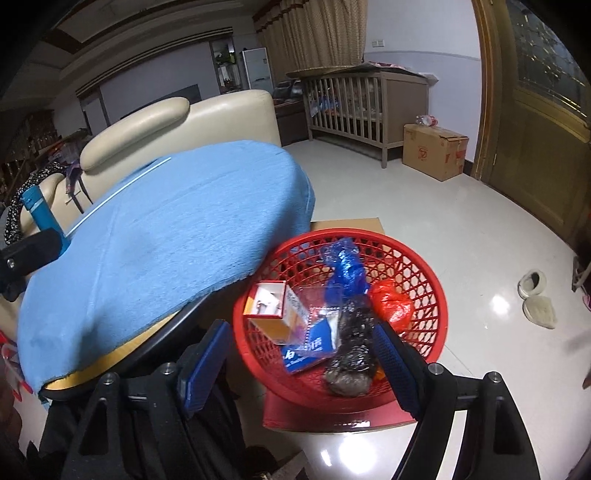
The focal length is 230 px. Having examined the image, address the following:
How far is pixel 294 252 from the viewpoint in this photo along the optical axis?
325 mm

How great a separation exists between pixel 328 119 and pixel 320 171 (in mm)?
801

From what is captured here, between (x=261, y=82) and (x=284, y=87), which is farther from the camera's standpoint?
(x=261, y=82)

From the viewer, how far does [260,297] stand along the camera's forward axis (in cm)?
25.8

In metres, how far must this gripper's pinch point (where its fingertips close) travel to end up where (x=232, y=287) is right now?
0.13

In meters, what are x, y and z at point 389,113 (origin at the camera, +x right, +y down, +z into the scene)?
(0.724, -1.164, 1.429)

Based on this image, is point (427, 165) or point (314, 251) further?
point (427, 165)

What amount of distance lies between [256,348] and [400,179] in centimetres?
175.6

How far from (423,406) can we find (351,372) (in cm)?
17.8

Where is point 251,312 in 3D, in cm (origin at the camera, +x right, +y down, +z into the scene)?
(-5.3, 5.9, 24.5)

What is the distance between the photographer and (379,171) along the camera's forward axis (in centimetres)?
172.2

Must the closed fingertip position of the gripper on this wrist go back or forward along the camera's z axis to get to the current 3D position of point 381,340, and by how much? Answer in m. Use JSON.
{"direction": "back", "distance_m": 0.028}

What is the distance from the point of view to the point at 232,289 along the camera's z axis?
0.24 m

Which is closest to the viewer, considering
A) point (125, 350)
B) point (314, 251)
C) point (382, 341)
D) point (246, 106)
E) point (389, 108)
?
point (382, 341)

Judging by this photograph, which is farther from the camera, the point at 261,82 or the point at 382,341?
the point at 261,82

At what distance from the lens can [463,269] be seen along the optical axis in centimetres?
90.3

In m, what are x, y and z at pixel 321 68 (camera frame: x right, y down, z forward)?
(0.219, -1.819, 1.588)

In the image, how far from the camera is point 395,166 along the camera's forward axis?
1.76 meters

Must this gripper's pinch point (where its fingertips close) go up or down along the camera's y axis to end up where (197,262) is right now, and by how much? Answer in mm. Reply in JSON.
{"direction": "up", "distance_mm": 34}

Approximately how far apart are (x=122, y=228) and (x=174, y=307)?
0.31m

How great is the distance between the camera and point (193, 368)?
0.236 ft

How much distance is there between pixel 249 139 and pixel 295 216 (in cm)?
73.2

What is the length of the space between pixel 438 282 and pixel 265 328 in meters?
0.21

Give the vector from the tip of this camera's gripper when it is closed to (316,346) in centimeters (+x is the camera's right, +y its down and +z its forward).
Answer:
(2.1, 7.2, 14.1)

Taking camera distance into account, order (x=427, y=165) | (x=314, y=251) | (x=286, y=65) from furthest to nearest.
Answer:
(x=286, y=65)
(x=427, y=165)
(x=314, y=251)

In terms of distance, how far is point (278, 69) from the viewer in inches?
123.77

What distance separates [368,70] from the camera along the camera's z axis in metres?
1.26
